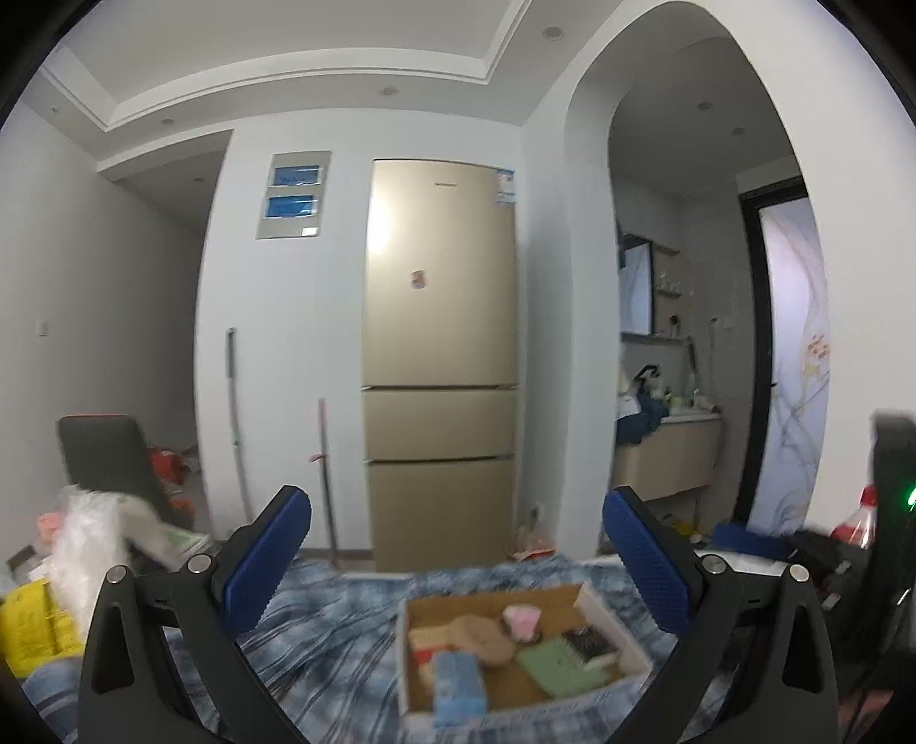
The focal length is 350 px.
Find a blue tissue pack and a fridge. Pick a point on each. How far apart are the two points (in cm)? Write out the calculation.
Blue tissue pack: at (453, 677), depth: about 23.3 cm
Fridge: at (440, 349), depth: about 115.8 cm
Offset in the image plane: about 38.2 cm
Depth offset = 115.8 - 23.3 = 92.5 cm
Distance = sqrt(offset in the image plane^2 + depth offset^2) = sqrt(38.2^2 + 92.5^2) = 100.1 cm
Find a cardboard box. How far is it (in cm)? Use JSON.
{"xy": [571, 597], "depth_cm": 39.7}
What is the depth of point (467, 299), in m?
1.163
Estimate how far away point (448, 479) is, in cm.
119.8
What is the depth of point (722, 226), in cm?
160.5
